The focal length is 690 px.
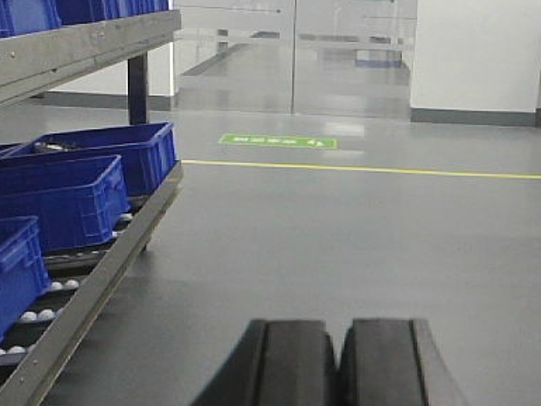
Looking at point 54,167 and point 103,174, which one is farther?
point 54,167

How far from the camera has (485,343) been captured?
1.989 meters

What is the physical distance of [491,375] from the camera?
1.825 m

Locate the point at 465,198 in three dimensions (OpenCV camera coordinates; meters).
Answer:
(0.953, -0.019, 3.305)

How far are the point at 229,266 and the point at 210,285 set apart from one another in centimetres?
17.4

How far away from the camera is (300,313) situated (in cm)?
213.7

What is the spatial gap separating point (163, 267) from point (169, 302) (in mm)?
287

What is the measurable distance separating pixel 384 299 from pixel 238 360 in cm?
219.3

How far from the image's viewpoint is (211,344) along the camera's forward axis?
6.510ft

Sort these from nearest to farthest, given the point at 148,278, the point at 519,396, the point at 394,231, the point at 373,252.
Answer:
the point at 519,396 < the point at 148,278 < the point at 373,252 < the point at 394,231

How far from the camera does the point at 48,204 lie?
69.76 inches

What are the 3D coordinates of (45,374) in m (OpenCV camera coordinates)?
(-0.397, 0.304, 1.296)

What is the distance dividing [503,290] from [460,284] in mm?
146

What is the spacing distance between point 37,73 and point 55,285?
545mm

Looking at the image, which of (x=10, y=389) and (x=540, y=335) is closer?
(x=10, y=389)

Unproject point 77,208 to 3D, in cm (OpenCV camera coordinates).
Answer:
(-47.5, 1.2, 177.3)

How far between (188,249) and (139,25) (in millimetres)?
1034

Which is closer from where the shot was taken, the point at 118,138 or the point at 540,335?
the point at 540,335

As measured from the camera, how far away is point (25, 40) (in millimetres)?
1163

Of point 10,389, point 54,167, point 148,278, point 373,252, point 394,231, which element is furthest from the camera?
point 394,231

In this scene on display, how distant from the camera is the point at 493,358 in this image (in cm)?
191.2

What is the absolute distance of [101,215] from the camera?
1.800 m

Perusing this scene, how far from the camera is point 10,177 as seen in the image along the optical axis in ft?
6.687
